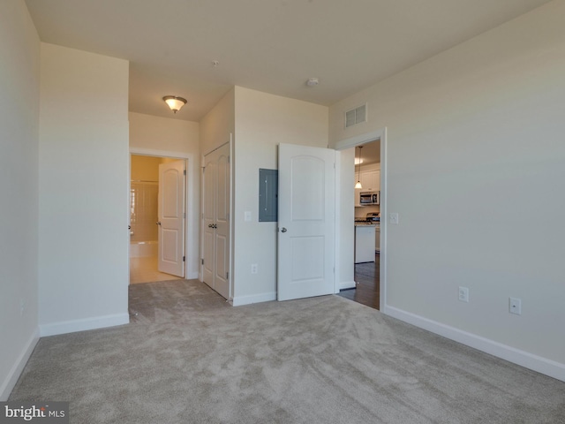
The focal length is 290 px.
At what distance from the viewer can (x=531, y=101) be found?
2205 mm

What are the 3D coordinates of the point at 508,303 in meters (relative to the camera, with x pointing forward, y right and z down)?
(2.32, 1.78, 0.72)

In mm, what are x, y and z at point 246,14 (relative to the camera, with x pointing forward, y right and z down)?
(2281, -279, -1538)

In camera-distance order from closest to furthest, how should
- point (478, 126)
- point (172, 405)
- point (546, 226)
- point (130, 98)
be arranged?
1. point (172, 405)
2. point (546, 226)
3. point (478, 126)
4. point (130, 98)

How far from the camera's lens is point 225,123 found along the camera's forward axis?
3914mm

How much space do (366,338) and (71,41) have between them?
380 centimetres

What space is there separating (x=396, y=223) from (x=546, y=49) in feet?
5.96

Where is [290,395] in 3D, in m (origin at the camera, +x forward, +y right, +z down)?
(1.82, 0.05, 1.14)

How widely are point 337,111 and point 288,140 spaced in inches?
33.2

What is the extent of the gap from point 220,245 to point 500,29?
3676 mm

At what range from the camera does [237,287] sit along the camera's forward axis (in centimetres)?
360

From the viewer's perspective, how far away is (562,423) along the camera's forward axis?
1.60 metres

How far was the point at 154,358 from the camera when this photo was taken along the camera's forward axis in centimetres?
228

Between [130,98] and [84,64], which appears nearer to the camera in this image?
[84,64]

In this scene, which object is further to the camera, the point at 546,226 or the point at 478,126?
the point at 478,126

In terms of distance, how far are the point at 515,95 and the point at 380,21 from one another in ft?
3.97

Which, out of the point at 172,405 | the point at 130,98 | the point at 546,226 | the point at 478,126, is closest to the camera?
the point at 172,405

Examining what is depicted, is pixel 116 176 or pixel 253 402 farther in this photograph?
pixel 116 176

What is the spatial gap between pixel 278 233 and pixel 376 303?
152 cm

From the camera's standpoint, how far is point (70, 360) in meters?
2.23

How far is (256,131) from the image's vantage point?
374cm

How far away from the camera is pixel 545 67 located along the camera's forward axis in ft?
7.02

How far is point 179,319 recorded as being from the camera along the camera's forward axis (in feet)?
10.2
